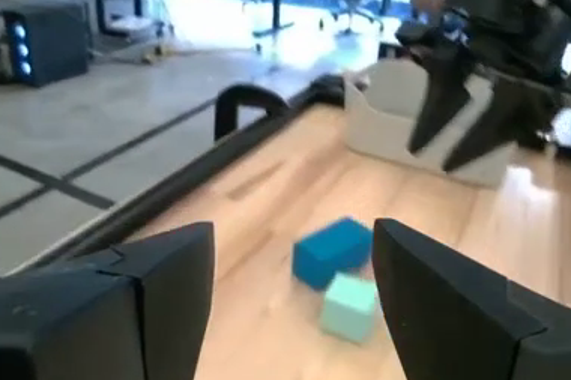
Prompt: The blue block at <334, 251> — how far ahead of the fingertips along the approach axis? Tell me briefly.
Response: Roughly 22.6 cm.

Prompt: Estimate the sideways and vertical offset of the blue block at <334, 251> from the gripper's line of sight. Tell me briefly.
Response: 5.5 cm right and 13.7 cm down, then it's aligned.

